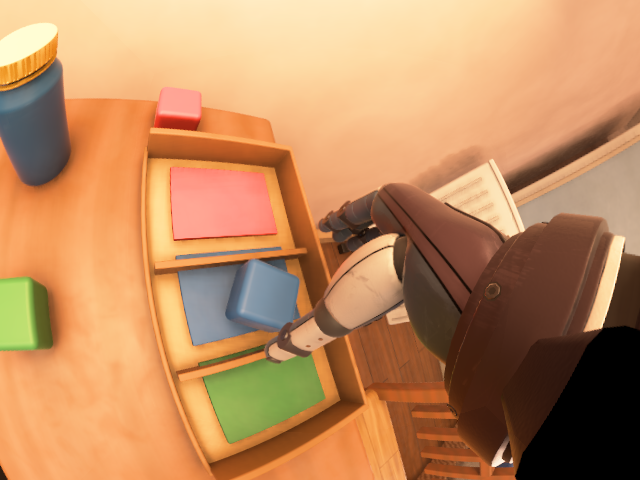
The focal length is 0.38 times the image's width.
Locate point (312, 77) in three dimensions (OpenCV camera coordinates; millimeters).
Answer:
(-14, -302, 388)

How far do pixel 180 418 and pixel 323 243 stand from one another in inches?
50.75

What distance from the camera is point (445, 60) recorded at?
383mm

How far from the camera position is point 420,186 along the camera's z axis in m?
1.15

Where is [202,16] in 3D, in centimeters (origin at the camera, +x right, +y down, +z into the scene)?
(-16.0, -30.4, 20.7)

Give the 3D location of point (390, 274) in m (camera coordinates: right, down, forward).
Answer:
(0.022, 0.011, 0.074)

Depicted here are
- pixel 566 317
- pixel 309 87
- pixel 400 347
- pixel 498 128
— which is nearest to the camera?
pixel 566 317

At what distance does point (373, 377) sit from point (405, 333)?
46.2 cm

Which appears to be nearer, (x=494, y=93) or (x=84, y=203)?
(x=84, y=203)

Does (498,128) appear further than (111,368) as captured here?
Yes

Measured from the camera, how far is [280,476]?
0.16 m

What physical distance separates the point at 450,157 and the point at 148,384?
111.6 cm

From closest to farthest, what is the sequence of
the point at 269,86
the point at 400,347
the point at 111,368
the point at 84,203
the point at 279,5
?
1. the point at 111,368
2. the point at 84,203
3. the point at 279,5
4. the point at 269,86
5. the point at 400,347

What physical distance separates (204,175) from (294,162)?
100 mm

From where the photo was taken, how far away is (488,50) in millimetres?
345

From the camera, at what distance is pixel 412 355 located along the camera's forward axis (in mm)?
1562

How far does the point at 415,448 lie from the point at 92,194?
2111 mm

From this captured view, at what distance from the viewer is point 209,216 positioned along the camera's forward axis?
212 mm

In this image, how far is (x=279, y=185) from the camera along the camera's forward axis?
287 millimetres

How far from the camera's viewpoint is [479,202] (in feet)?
2.81

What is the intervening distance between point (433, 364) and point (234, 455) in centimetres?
203.3

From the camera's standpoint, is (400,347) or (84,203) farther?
(400,347)

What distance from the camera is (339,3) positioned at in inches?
9.57
